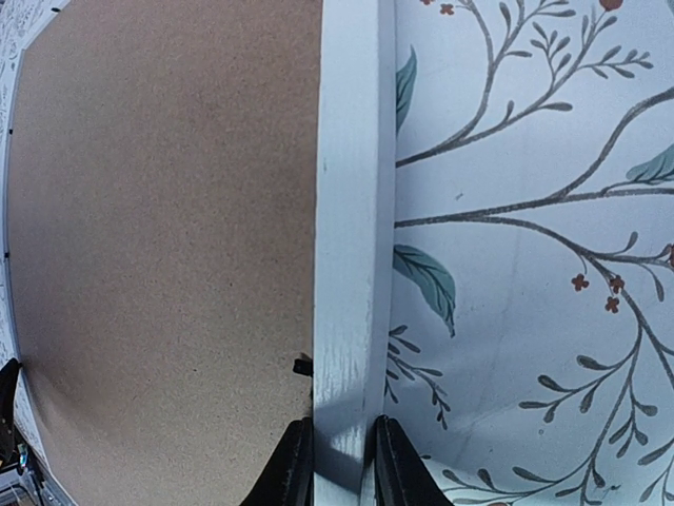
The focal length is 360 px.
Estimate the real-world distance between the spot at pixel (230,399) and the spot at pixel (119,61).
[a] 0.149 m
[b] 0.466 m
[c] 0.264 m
a
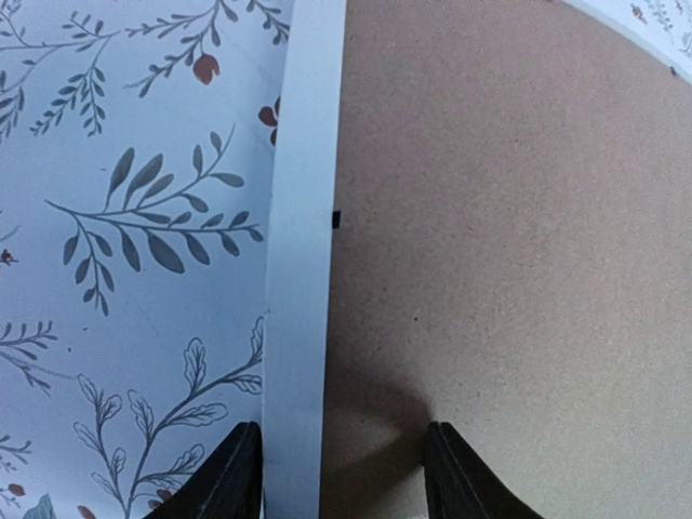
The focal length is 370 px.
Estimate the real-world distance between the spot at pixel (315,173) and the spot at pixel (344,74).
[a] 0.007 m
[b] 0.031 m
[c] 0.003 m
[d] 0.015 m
b
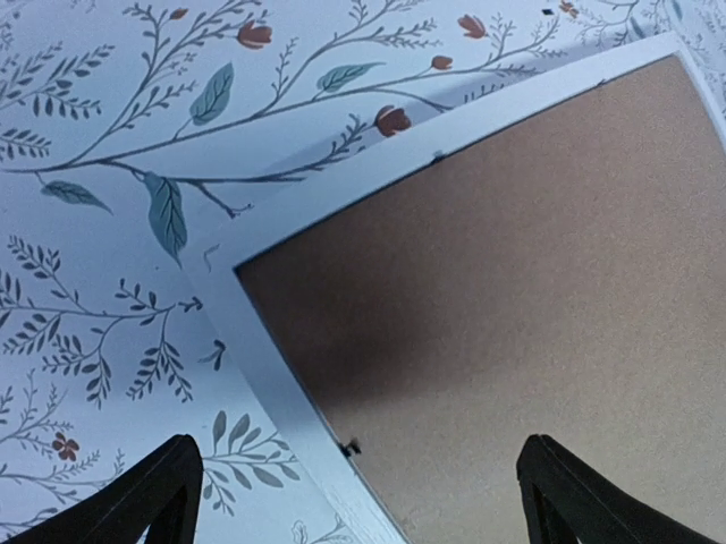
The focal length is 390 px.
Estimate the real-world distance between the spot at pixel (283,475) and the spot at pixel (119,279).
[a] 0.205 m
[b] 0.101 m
b
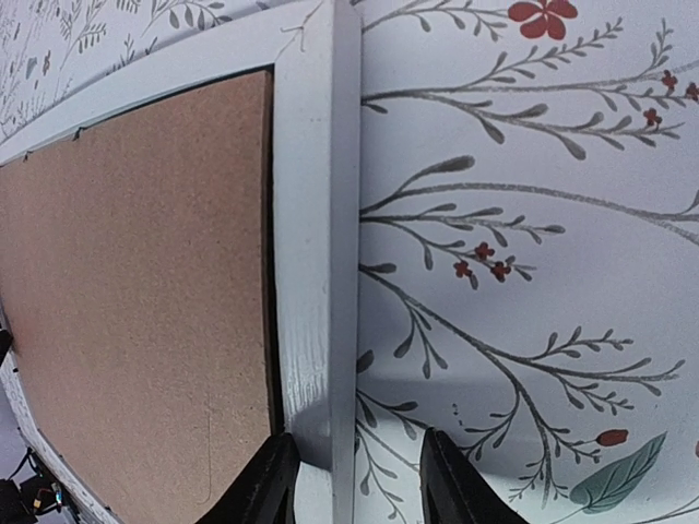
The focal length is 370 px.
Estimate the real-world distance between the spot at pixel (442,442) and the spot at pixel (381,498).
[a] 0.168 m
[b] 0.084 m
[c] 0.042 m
c
